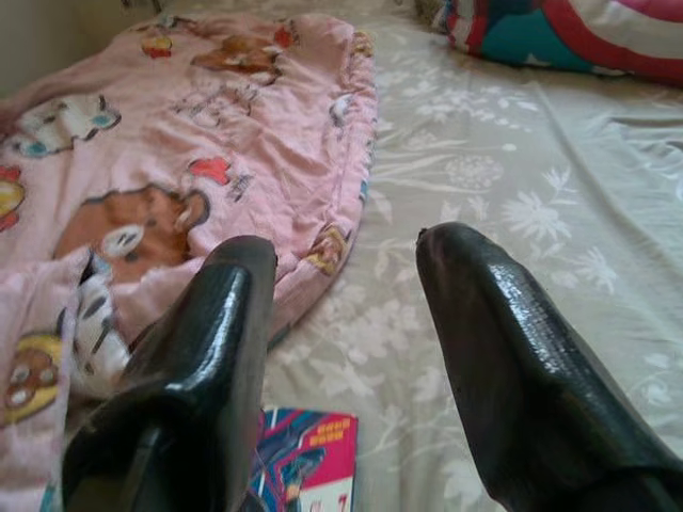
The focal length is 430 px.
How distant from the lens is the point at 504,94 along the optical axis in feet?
2.60

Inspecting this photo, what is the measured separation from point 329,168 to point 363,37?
385mm

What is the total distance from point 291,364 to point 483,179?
391 millimetres

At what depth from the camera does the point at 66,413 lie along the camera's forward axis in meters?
0.38

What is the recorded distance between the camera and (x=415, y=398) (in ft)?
1.28

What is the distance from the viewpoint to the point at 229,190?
0.56 m

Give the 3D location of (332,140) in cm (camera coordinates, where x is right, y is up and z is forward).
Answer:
(-1.0, 17.3, 65.4)

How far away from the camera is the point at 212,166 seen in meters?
0.59

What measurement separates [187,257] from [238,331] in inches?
17.60

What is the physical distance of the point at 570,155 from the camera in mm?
653

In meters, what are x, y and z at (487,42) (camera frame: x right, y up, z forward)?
(0.301, 0.430, 0.861)

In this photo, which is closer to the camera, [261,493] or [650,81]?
[261,493]

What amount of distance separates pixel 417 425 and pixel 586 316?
8.87 inches

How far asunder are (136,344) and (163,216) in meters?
0.19

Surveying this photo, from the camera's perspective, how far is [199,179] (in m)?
0.56

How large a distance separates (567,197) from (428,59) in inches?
18.52

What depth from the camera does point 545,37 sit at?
2.674ft

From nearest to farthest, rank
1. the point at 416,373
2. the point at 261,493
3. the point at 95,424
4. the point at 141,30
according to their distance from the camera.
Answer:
1. the point at 95,424
2. the point at 261,493
3. the point at 416,373
4. the point at 141,30

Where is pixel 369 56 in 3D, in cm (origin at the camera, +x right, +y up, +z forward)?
(6.0, 38.3, 82.4)

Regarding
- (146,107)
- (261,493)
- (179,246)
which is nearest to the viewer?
(261,493)

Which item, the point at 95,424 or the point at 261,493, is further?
the point at 261,493

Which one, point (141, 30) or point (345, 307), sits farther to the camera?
point (141, 30)

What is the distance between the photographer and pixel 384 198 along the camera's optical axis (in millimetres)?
587
